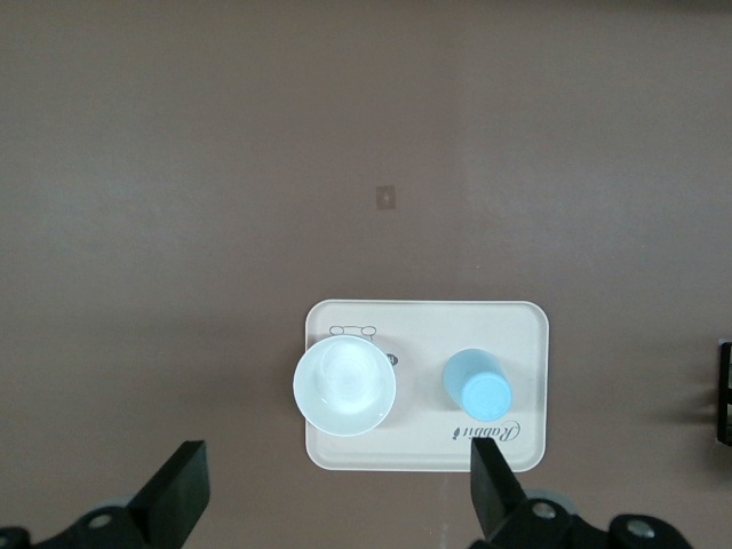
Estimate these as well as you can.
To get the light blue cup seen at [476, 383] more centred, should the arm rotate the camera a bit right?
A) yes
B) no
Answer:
A
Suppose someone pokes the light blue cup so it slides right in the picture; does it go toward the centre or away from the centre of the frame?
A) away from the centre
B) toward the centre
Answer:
A
